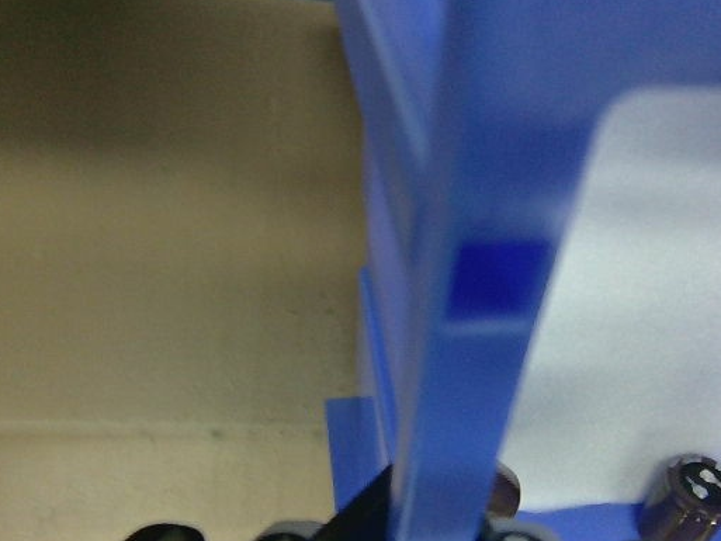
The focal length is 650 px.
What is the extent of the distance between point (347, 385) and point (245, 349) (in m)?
0.061

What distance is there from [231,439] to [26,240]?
0.151 metres

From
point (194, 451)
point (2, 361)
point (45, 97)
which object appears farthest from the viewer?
point (194, 451)

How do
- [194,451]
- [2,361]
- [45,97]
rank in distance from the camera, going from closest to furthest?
[45,97] → [2,361] → [194,451]

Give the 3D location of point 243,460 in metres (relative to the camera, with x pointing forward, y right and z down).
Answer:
(0.373, -0.067, 0.110)

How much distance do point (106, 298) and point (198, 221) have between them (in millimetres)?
61

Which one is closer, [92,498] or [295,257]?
[295,257]

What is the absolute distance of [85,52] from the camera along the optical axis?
0.894 feet

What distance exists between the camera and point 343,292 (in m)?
0.337

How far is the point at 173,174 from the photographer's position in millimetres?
299

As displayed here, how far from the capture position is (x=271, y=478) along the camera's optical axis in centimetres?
38.3

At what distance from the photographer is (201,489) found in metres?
0.378

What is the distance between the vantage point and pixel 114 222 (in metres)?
0.304

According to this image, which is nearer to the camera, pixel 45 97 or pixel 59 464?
pixel 45 97

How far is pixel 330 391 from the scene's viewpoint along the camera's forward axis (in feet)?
1.184

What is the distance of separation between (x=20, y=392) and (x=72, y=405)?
26mm

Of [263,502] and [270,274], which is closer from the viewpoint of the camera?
[270,274]

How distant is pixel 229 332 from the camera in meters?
0.336

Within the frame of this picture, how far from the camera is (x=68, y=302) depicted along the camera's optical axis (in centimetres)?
31.6

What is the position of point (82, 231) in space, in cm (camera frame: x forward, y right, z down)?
(30.3, -13.0, -1.8)

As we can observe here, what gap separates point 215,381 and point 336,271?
0.294 feet

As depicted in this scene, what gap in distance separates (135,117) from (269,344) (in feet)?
0.430

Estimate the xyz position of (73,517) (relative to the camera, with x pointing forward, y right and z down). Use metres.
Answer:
(0.371, -0.166, 0.143)
